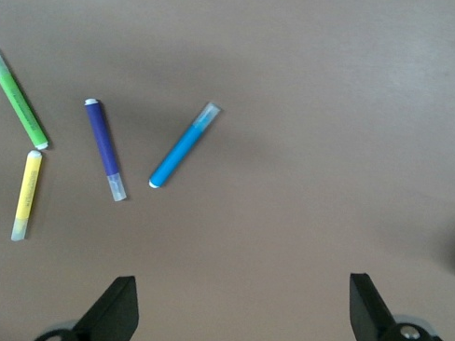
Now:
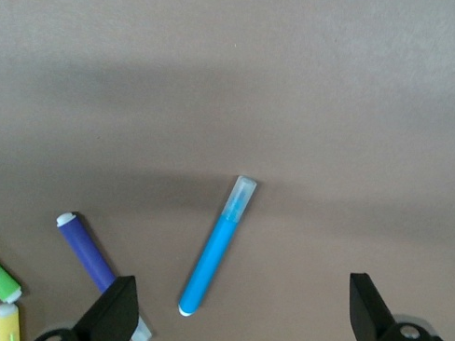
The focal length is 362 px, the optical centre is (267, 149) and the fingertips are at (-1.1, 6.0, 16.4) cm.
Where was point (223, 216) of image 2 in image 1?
[193, 125]
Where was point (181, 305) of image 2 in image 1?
[151, 179]
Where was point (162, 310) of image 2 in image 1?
[138, 182]
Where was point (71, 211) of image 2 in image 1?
[96, 98]
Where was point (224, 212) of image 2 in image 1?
[194, 123]
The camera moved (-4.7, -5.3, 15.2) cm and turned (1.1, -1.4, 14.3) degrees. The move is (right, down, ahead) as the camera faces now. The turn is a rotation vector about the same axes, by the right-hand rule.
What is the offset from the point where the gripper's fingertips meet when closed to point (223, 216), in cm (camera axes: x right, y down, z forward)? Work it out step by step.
In image 1: (193, 125)
Lens distortion: small
Corrected for the turn = (193, 125) rotated by (-1.1, 1.4, -14.3) degrees = (199, 150)
Disparity in y = 150 − 216 = -66 px
Pixels from centre = 150 − 149 = 1 px
Depth = (focal length × move down − pixels from centre × move ahead) ÷ disparity = (362 × (-5.3) − 1 × 15.2) ÷ (-66) = (-1918.6 − 15.2) ÷ (-66) = -1933.8 ÷ (-66) = 29.3 cm
Right of the camera = (x − centre x) × depth ÷ focal length = (223 − 267) × 29.3 ÷ 362 = -3.6 cm
Down from the camera = (y − centre y) × depth ÷ focal length = (216 − 149) × 29.3 ÷ 362 = 5.4 cm
From the fingertips = (right, down, depth) − fingertips = (-3.6, 5.4, 29.3) − (-1.1, 6.0, 16.4) = (-2.5, -0.6, 12.9) cm
Would closing now pinch that exact spot? no
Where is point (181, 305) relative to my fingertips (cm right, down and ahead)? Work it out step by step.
In image 1: (151, 179)
Lens distortion: small
Corrected for the turn = (151, 179) rotated by (-1.1, 1.4, -14.3) degrees = (172, 212)
Disparity in y = 212 − 305 = -93 px
Pixels from centre = 212 − 149 = 63 px
Depth = (focal length × move down − pixels from centre × move ahead) ÷ disparity = (362 × (-5.3) − 63 × 15.2) ÷ (-93) = (-1918.6 − 957.6) ÷ (-93) = -2876.2 ÷ (-93) = 30.9 cm
Right of the camera = (x − centre x) × depth ÷ focal length = (181 − 267) × 30.9 ÷ 362 = -7.3 cm
Down from the camera = (y − centre y) × depth ÷ focal length = (305 − 149) × 30.9 ÷ 362 = 13.3 cm
From the fingertips = (right, down, depth) − fingertips = (-7.3, 13.3, 30.9) − (-1.1, 6.0, 16.4) = (-6.2, 7.3, 14.5) cm
Would closing now pinch that exact spot? no
